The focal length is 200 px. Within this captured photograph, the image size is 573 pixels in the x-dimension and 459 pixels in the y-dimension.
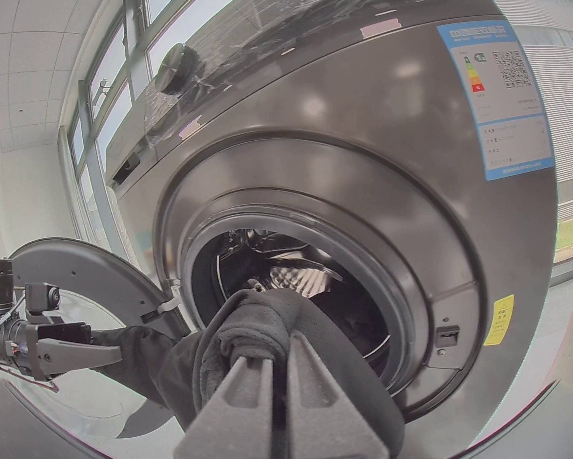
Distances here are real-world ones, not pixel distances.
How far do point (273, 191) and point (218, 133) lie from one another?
0.253ft

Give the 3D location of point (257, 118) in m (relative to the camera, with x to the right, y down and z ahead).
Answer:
(-0.024, -0.092, 0.153)

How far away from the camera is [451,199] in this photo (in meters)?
0.115

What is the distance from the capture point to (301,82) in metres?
0.129

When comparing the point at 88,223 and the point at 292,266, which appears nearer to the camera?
the point at 292,266

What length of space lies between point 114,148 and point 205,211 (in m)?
0.245

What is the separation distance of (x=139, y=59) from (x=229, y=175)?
1728mm

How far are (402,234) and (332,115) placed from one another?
102 mm

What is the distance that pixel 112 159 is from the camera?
0.278m

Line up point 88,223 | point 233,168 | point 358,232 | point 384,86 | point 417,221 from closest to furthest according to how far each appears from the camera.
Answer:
point 384,86 → point 417,221 → point 358,232 → point 233,168 → point 88,223

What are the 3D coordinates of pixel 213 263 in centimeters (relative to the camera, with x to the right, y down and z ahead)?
(-12.4, 5.8, 32.9)

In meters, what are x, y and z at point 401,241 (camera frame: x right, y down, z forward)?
(0.089, 0.009, 0.146)

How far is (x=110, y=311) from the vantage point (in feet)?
0.812

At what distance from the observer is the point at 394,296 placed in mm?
157

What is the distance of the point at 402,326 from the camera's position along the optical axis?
0.161 m

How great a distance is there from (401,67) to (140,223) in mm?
392

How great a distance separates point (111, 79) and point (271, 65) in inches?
93.58

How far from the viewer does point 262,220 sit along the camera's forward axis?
0.187 metres

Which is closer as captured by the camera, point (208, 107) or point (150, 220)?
point (208, 107)

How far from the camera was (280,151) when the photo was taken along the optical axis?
164mm

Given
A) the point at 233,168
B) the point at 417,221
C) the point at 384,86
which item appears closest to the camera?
the point at 384,86

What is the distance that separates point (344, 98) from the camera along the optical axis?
12.2 centimetres

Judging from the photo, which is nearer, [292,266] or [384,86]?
[384,86]
